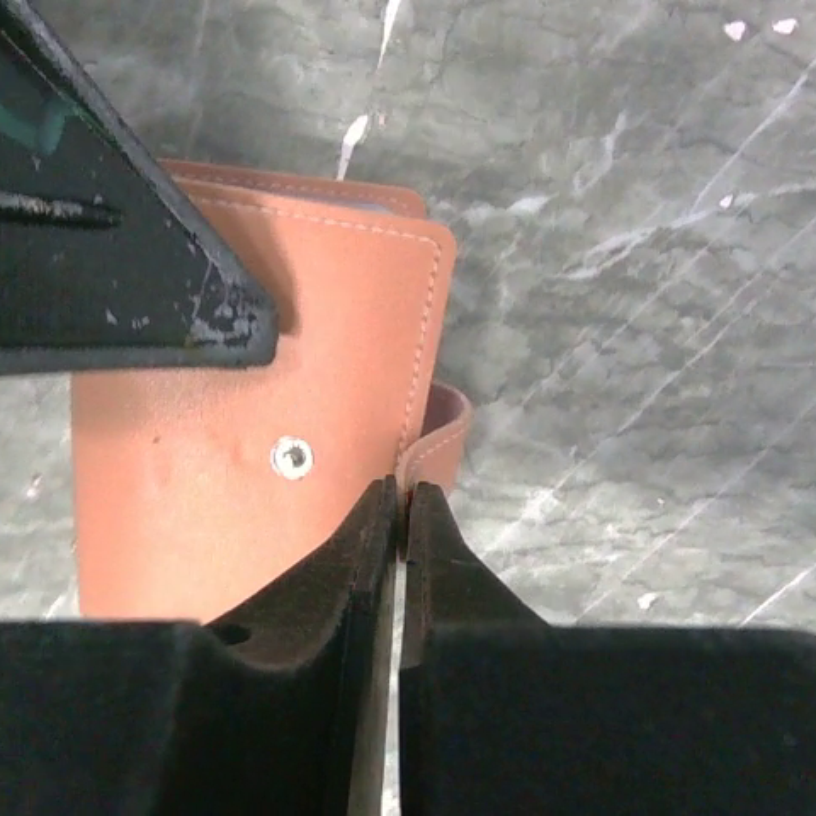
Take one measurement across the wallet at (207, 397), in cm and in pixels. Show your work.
Physical span ≈ 7.1 cm
Opposite edges: (72, 381), (420, 422)
Span in the image = sqrt((420 - 72)^2 + (422 - 381)^2) = 350 px
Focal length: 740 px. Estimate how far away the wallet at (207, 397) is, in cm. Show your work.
Depth = focal length * physical span / span in the image = 740 * 7.1 / 350 = 15.0 cm
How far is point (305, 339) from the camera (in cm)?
14.6
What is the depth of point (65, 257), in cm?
10.9
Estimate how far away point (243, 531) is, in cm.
16.0
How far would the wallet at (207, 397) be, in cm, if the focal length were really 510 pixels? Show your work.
Depth = focal length * physical span / span in the image = 510 * 7.1 / 350 = 10.3 cm
